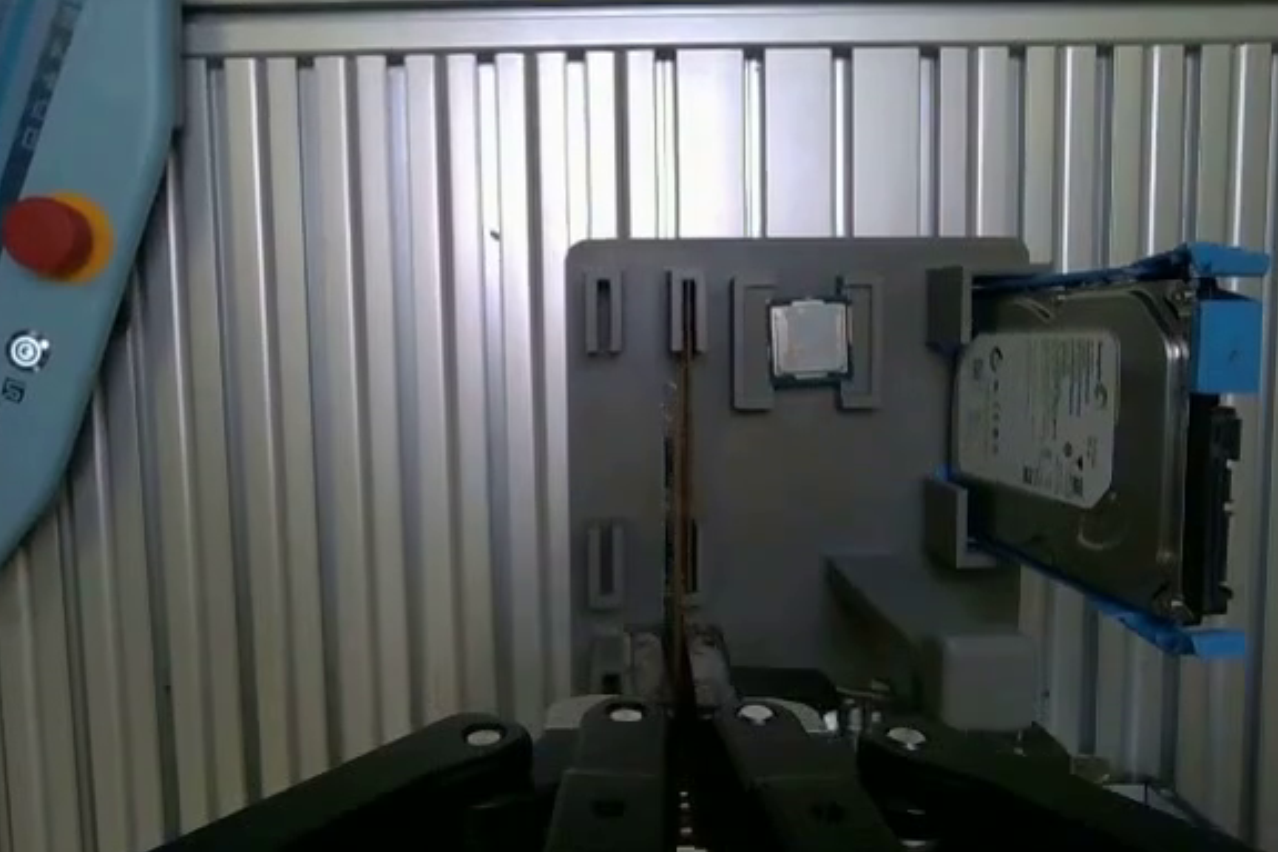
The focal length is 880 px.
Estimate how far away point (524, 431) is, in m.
0.396
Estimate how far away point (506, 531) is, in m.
0.400
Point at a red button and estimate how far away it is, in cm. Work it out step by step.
Position in the image: (45, 234)
Edge pixels: (47, 198), (47, 276)
Apparent span = 276 - 198 = 78 px
Real span ≈ 3.0 cm
Depth = focal length · real span / apparent span = 880 · 3.0 / 78 = 33.8 cm
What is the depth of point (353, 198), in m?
0.388
